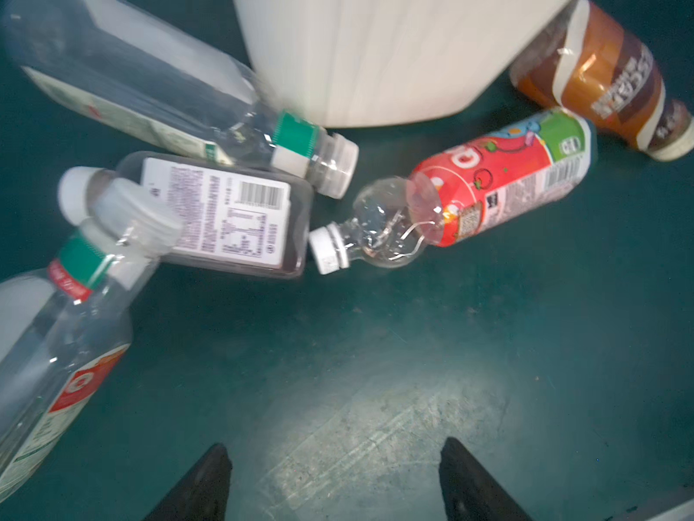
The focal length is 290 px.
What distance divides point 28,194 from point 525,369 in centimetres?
41.6

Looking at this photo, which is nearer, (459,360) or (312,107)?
(312,107)

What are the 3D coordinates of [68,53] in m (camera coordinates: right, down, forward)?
(-0.160, -0.110, 0.168)

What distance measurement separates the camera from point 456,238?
0.207 m

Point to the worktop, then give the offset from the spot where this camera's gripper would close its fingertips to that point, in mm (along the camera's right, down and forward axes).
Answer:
(553, 361), offset (184, 24, 166)

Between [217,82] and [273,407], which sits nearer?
[217,82]

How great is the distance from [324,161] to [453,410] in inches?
8.22

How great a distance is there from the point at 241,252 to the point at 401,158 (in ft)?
0.513

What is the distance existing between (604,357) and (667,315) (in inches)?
2.94

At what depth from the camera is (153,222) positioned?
148mm

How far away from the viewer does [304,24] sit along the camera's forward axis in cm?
15.1

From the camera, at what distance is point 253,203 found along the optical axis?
0.624 feet

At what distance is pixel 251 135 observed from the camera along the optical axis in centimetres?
19.2

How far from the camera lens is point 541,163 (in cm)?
20.6

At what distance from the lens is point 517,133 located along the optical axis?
8.30 inches

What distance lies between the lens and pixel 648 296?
0.911 feet

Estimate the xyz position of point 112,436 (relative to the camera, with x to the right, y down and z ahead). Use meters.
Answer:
(-0.173, 0.120, 0.194)
